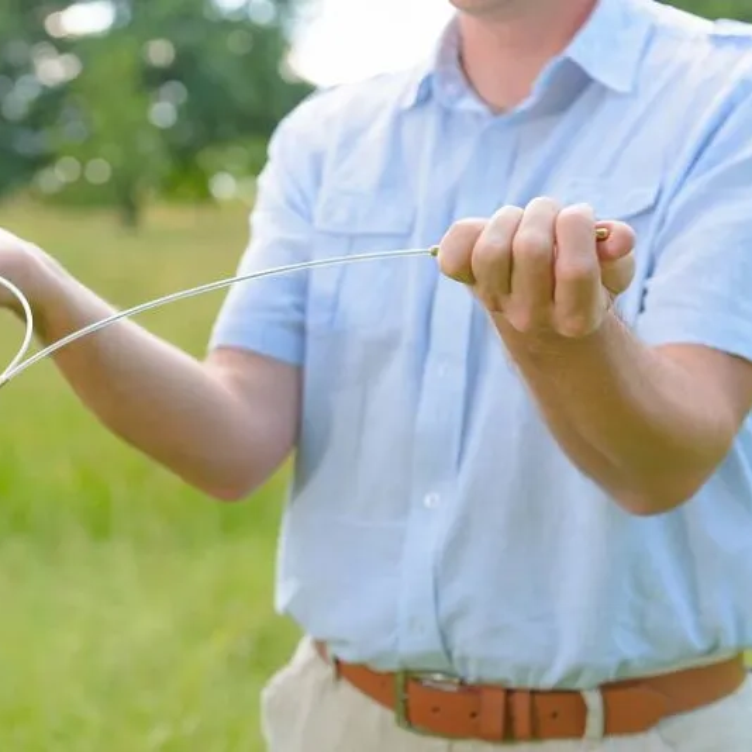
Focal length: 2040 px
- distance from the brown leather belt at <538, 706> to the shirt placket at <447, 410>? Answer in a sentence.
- They're about 0.27 m apart.
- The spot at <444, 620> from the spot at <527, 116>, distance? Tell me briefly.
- Roughly 0.45 m in a straight line.
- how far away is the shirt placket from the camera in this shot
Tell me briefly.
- 1.80 m from the camera.
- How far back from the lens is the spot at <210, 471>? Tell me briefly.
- About 1.91 m from the camera.
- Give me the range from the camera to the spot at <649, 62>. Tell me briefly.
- 1.78 m.
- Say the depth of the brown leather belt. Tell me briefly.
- Roughly 1.80 m.
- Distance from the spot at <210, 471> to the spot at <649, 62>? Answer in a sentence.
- I get 0.54 m.
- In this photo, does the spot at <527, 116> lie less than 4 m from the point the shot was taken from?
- Yes
